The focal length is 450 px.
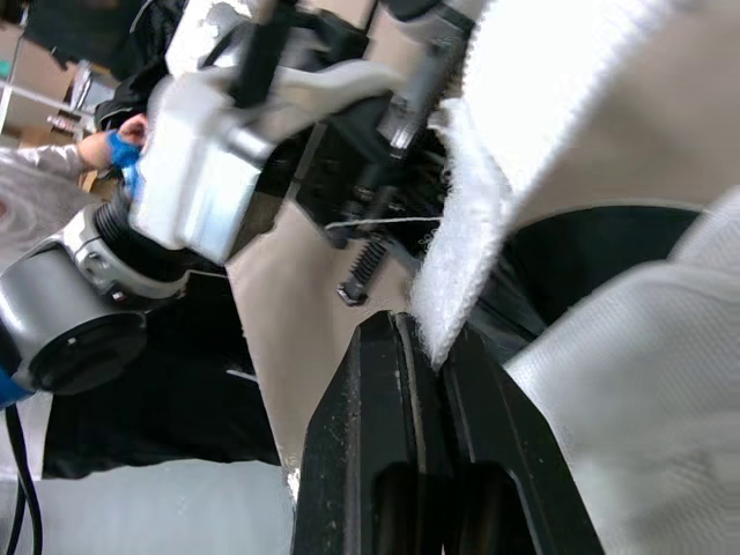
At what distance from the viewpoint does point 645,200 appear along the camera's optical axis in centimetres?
13.8

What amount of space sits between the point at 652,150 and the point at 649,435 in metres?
0.085

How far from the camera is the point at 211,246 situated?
0.125m

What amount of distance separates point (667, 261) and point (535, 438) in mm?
94

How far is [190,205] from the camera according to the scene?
120 mm

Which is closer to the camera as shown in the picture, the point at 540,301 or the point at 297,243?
the point at 540,301

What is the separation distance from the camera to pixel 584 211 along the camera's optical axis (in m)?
0.149

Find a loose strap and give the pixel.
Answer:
(464, 220)

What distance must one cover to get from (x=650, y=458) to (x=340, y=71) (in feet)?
0.494

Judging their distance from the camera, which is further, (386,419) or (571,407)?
(571,407)

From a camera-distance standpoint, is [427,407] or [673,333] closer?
[427,407]

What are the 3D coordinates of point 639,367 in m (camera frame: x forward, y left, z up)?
(0.126, -0.074, -0.024)

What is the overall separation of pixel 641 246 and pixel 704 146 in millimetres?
33

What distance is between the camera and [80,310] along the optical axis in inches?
9.02

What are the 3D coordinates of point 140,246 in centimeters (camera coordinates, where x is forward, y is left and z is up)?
(23.0, 11.8, 1.7)

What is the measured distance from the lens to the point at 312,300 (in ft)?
0.863

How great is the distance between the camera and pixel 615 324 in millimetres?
132

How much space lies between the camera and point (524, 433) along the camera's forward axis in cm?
6.3
